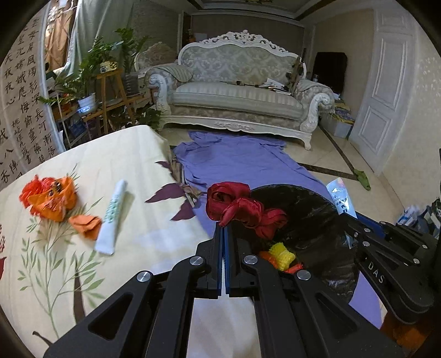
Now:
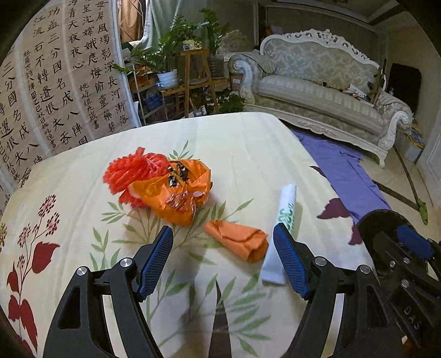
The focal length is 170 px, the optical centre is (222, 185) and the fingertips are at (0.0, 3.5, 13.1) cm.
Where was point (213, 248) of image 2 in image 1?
[76, 234]
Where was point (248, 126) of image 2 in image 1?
[121, 142]
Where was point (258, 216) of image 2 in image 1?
[103, 208]
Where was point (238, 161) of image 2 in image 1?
[102, 173]
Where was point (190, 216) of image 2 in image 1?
[59, 213]
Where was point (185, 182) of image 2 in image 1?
[58, 192]
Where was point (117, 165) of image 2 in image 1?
[25, 189]
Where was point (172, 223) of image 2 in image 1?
[58, 223]
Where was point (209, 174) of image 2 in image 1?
[71, 185]
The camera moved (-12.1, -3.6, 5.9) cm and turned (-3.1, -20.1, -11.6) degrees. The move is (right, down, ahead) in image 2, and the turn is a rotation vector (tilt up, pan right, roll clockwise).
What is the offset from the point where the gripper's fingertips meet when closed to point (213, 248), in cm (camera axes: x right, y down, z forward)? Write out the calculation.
In image 1: (76, 234)
Lens distortion: too large to triangulate
Estimated depth ≈ 14.0 cm
Right of the camera ≈ -0.8 cm
Down from the camera ≈ 5.5 cm
From the fingertips = (right, down, depth) − fingertips = (-0.8, 5.5, 14.0) − (0.0, 3.5, 13.1) = (-0.8, 2.0, 0.9) cm
Would the fingertips close on that exact spot? no
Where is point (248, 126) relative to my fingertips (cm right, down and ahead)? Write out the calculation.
In image 1: (121, 142)
Lens distortion: too large to triangulate
Estimated depth ≈ 28.5 cm
Right of the camera ≈ 4.6 cm
Down from the camera ≈ -10.3 cm
From the fingertips = (right, down, depth) − fingertips = (4.6, -10.3, 28.5) − (0.0, 3.5, 13.1) = (4.6, -13.8, 15.4) cm
Would the fingertips close on that exact spot? no
